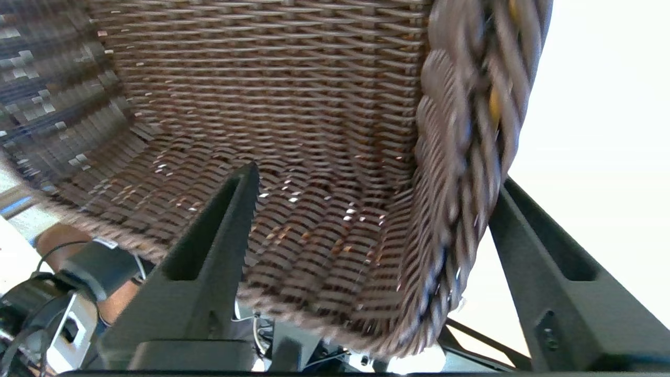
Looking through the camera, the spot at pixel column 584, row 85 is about 27 cm away.
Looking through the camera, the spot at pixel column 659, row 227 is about 33 cm away.
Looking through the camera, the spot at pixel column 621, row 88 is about 26 cm away.
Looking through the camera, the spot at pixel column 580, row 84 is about 27 cm away.
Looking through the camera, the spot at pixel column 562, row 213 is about 34 cm away.
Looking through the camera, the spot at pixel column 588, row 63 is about 26 cm away.
